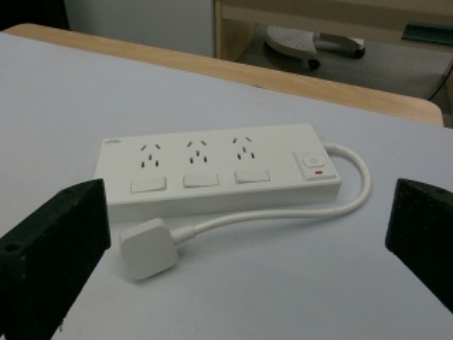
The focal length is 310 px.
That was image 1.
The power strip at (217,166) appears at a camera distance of 27.4 cm.
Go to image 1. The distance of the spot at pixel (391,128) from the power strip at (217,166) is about 21.9 cm.
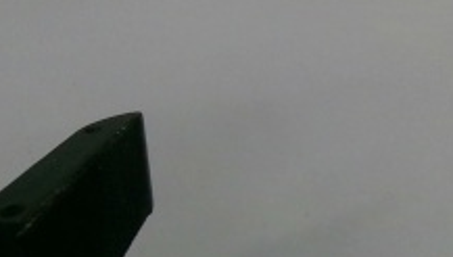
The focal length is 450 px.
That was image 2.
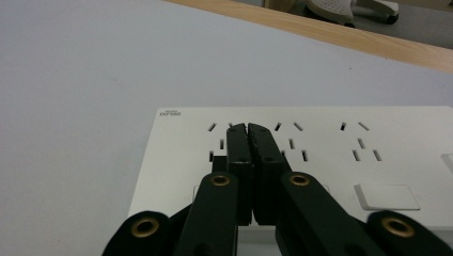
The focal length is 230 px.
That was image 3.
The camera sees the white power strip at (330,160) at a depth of 13.7 cm.
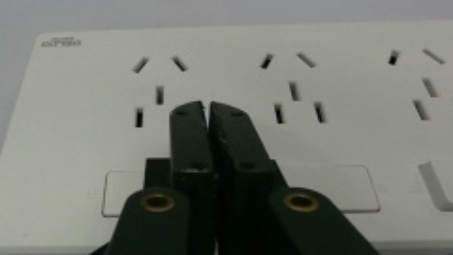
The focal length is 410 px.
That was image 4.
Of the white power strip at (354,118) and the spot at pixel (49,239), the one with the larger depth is the white power strip at (354,118).
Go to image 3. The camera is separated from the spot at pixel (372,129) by 15.1 cm.
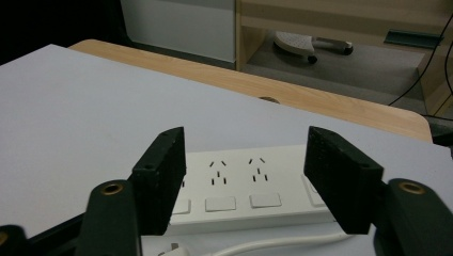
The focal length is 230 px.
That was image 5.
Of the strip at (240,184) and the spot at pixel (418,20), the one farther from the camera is the spot at pixel (418,20).
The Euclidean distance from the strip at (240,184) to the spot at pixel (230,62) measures 142.9 cm.
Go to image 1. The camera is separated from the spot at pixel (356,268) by 23.3 cm.
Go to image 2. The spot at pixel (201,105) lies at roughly 20.9 cm from the camera.
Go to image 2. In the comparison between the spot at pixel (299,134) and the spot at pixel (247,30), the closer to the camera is the spot at pixel (299,134).
